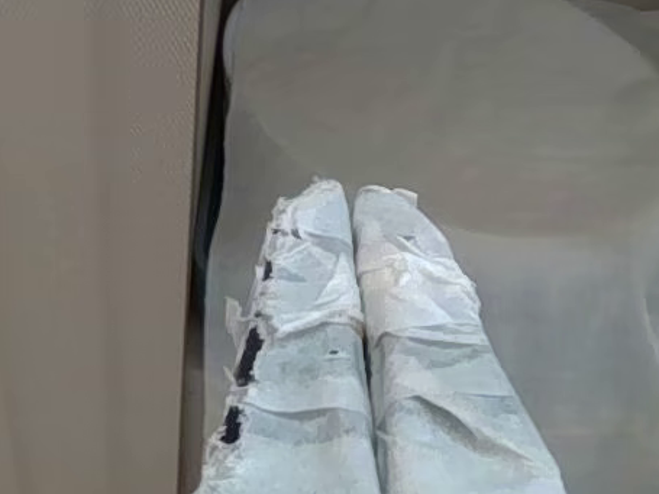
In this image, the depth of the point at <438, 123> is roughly 484 mm.
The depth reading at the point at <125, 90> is 294 mm.
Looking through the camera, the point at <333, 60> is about 497 mm away.
